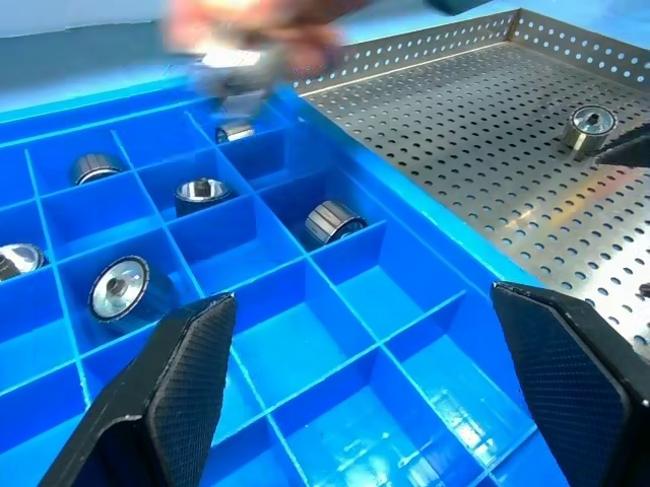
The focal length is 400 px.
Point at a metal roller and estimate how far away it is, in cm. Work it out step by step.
Location: (332, 220)
Edges: (308, 232), (352, 211)
Size in pixels = √((352 − 308)² + (232 − 211)²) = 49 px
Actual size ≈ 2.7 cm
Distance from the camera = focal length × actual size ÷ size in pixels = 400 × 2.7 ÷ 49 = 22.0 cm
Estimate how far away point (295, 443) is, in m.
0.17
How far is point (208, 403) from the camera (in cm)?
8.2
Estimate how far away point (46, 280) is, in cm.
18.4
